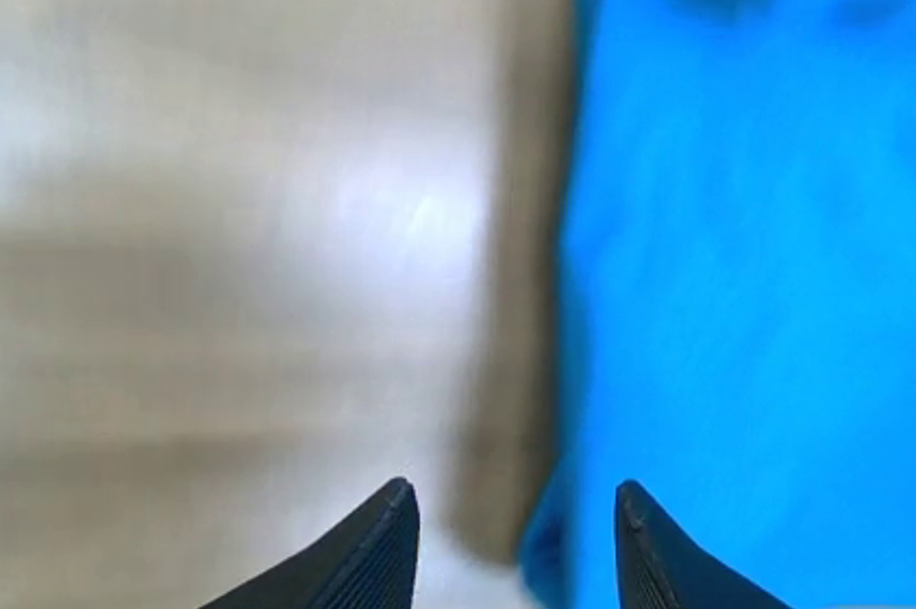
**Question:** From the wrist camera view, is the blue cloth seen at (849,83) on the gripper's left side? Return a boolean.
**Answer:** False

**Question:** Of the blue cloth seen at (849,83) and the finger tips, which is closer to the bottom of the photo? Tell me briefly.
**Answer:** The finger tips are nearer the bottom of the photo than the blue cloth seen at (849,83).

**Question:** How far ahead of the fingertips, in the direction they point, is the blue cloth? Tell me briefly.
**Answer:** 14.4 cm along the approach axis.

